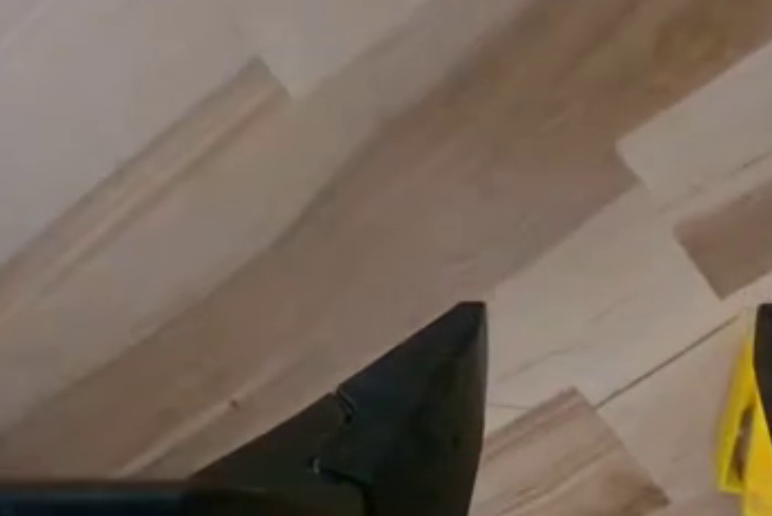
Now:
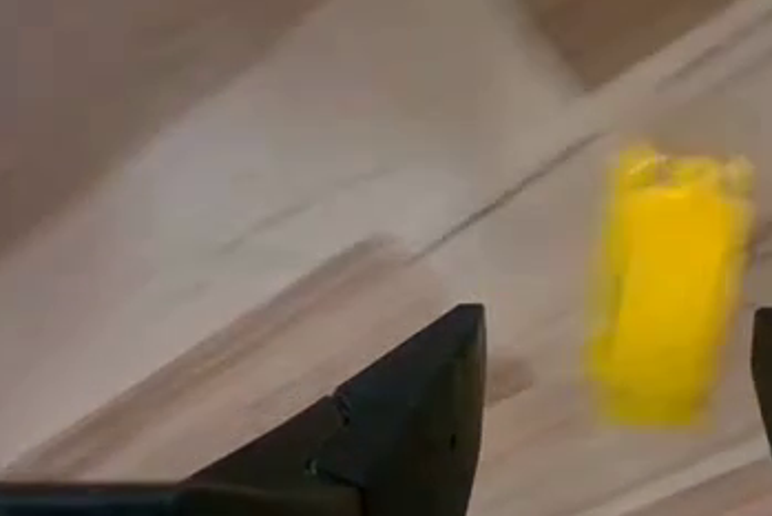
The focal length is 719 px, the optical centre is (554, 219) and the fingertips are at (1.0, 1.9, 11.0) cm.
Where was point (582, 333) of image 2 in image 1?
[710, 465]
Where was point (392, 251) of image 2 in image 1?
[581, 400]
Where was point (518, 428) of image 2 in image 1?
out of view
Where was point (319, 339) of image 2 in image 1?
[512, 468]
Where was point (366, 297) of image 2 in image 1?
[554, 436]
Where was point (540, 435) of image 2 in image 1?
out of view
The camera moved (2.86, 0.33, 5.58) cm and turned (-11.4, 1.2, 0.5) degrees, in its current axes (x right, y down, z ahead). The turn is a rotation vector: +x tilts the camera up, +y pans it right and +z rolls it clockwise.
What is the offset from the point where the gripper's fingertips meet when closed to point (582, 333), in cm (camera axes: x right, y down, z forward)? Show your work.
Match in image 1: (710, 465)
Lens distortion: small
With the camera's turn undone = (710, 465) rotated by (11.4, -1.2, -0.5) degrees = (689, 312)
Parallax in x = 689 - 582 = 107 px
Pixels from centre = 689 - 554 = 135 px
Depth = (focal length * move right - pixels from centre * move ahead) / parallax = (719 * 2.86 - 135 * 5.58) / 107 = (2056.34 - 753.3) / 107 = 1303.04 / 107 = 12.2 cm
Right of the camera = (x - centre x) * depth / focal length = (582 - 554) * 12.2 / 719 = 0.5 cm
Down from the camera = (y - centre y) * depth / focal length = (333 - 219) * 12.2 / 719 = 1.9 cm
From the fingertips = (right, down, depth) - fingertips = (0.5, 1.9, 12.2) - (1.0, 1.9, 11.0) = (-0.5, 0.0, 1.2) cm
Between the fingers? maybe
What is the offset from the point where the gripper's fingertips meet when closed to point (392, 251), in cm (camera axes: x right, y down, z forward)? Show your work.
Match in image 1: (581, 400)
Lens distortion: small
With the camera's turn undone = (581, 400) rotated by (11.4, -1.2, -0.5) degrees = (566, 253)
Parallax in x = 566 - 392 = 174 px
Pixels from centre = 566 - 554 = 12 px
Depth = (focal length * move right - pixels from centre * move ahead) / parallax = (719 * 2.86 - 12 * 5.58) / 174 = (2056.34 - 66.96) / 174 = 1989.38 / 174 = 11.4 cm
Right of the camera = (x - centre x) * depth / focal length = (392 - 554) * 11.4 / 719 = -2.6 cm
Down from the camera = (y - centre y) * depth / focal length = (251 - 219) * 11.4 / 719 = 0.5 cm
From the fingertips = (right, down, depth) - fingertips = (-2.6, 0.5, 11.4) - (1.0, 1.9, 11.0) = (-3.6, -1.4, 0.4) cm
Between the fingers? maybe
